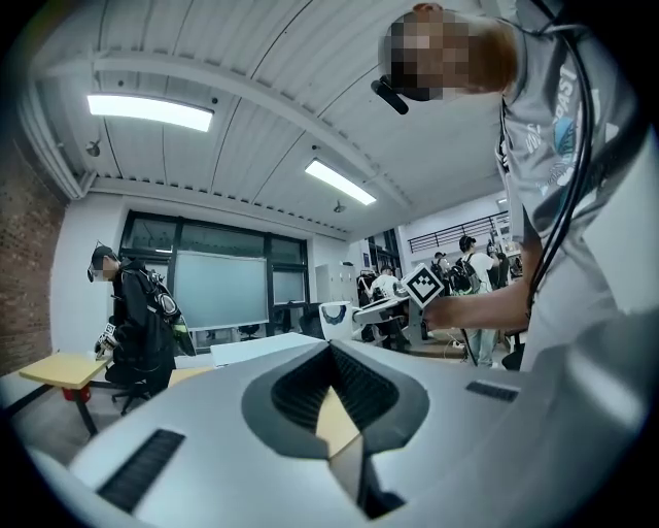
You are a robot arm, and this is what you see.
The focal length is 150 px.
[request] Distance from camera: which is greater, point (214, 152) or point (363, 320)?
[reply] point (214, 152)
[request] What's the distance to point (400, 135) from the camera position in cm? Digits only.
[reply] 146
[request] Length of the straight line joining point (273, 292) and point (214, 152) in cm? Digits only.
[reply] 251
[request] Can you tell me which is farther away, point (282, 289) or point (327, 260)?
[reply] point (327, 260)
